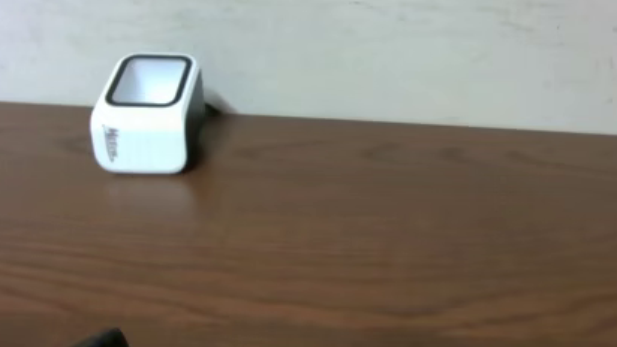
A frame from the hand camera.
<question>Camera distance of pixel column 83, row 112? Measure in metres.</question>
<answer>0.630 m</answer>
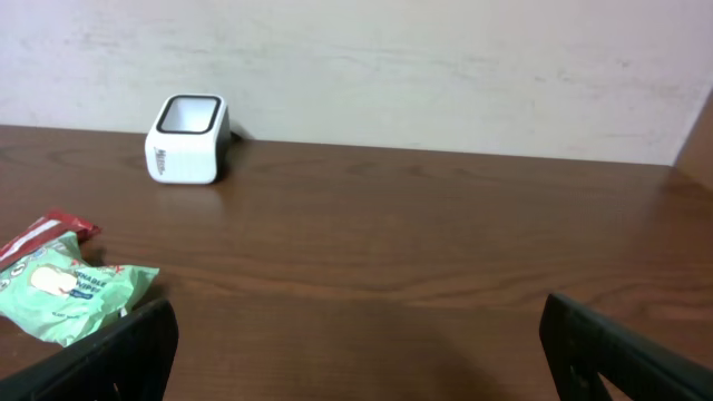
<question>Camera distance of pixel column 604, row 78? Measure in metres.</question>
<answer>0.553 m</answer>
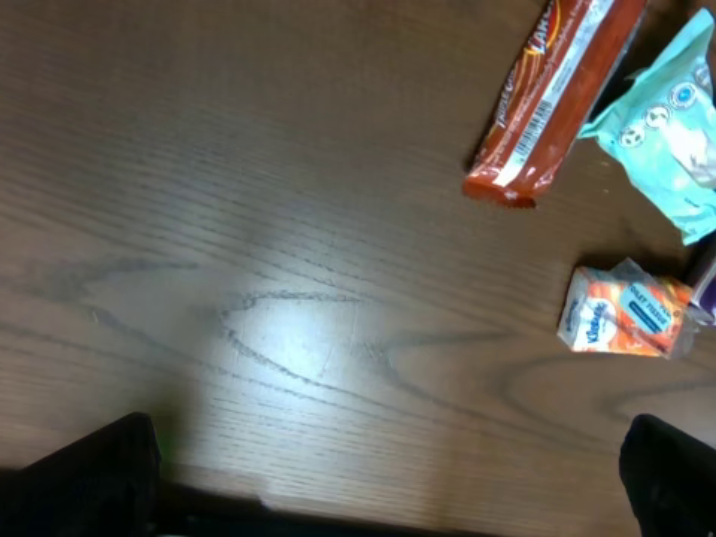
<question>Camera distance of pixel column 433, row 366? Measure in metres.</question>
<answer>0.346 m</answer>
